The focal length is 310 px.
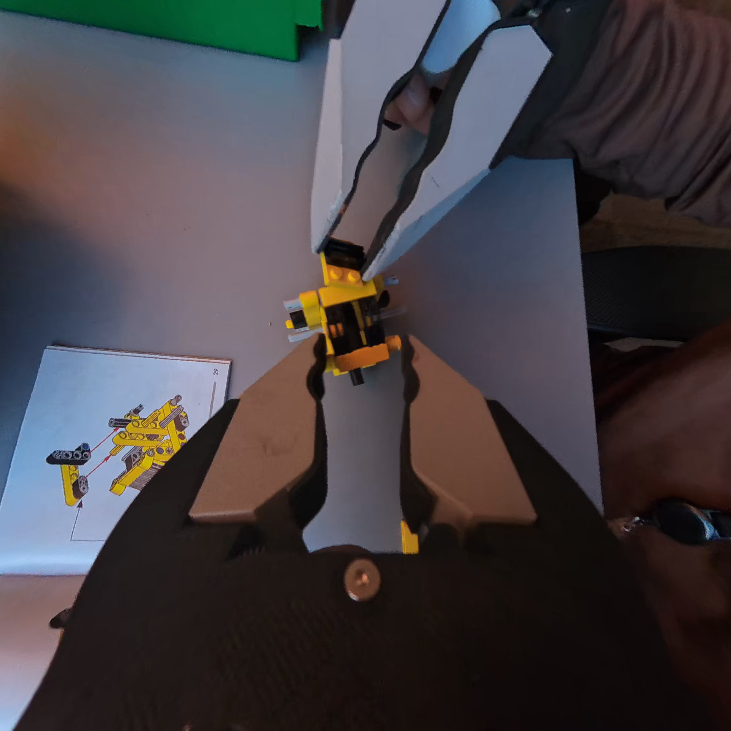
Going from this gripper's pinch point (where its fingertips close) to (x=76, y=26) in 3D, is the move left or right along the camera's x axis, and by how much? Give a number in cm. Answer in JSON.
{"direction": "left", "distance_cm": 19.6}

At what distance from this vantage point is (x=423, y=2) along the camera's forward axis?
0.317 feet

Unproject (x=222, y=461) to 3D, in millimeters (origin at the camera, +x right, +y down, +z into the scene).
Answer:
(-34, 23, 74)

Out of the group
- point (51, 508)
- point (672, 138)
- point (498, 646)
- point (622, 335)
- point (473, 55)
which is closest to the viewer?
point (498, 646)

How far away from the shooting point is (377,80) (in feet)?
0.332

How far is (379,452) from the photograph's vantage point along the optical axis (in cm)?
19.2

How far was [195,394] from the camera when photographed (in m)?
0.182

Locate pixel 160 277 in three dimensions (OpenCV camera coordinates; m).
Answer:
(-0.128, -0.055, 0.191)

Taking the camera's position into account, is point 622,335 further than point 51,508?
Yes

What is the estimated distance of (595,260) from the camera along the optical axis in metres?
0.290

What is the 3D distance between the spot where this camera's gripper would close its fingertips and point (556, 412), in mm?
151

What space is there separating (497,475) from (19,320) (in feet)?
0.852

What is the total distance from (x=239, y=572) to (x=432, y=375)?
74 millimetres

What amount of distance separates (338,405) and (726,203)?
327 mm

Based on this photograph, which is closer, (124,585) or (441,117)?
(124,585)

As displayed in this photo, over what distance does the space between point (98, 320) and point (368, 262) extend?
0.171 m

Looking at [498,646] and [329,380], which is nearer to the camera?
[498,646]

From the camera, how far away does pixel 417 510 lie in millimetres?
73

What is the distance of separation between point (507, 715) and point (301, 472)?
5.0 cm

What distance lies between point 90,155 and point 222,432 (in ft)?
0.773

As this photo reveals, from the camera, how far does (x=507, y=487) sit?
68 mm

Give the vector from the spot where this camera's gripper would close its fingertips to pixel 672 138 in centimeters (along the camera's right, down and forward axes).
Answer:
(22.0, -14.7, 6.7)

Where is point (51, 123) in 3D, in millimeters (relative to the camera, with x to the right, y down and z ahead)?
(-202, -155, 197)

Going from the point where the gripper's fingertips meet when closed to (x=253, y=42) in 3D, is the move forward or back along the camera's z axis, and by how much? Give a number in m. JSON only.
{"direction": "forward", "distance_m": 0.059}

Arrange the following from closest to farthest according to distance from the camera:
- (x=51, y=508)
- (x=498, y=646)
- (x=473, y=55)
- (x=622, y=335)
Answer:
(x=498, y=646)
(x=473, y=55)
(x=51, y=508)
(x=622, y=335)

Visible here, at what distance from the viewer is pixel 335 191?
0.111 m

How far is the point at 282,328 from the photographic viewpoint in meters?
0.196
